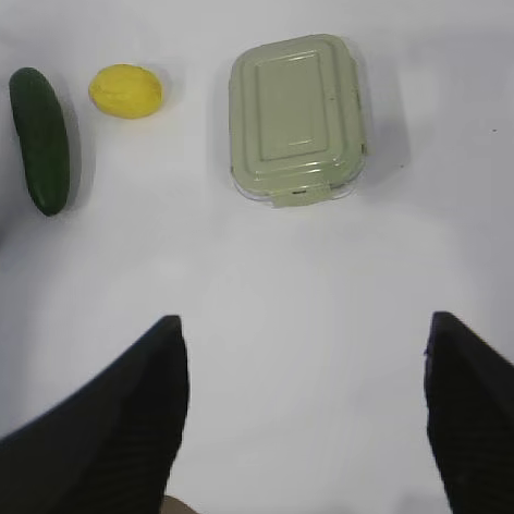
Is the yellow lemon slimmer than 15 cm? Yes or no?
Yes
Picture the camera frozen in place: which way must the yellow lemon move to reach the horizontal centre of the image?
right
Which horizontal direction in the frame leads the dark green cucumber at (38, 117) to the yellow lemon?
right
